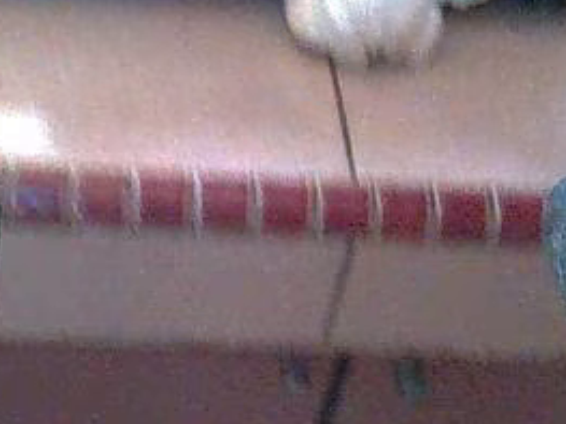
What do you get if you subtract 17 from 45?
28
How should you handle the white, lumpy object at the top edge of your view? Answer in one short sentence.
Grip it gently, in case it is soft or delicate.
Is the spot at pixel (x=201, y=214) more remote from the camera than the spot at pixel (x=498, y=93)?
No.
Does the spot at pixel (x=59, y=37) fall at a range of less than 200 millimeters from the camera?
No.
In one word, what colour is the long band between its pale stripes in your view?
Red
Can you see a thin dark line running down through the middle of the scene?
Yes, you can.
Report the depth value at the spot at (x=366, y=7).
Around 312 millimeters.
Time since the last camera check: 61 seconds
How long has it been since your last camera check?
61 seconds
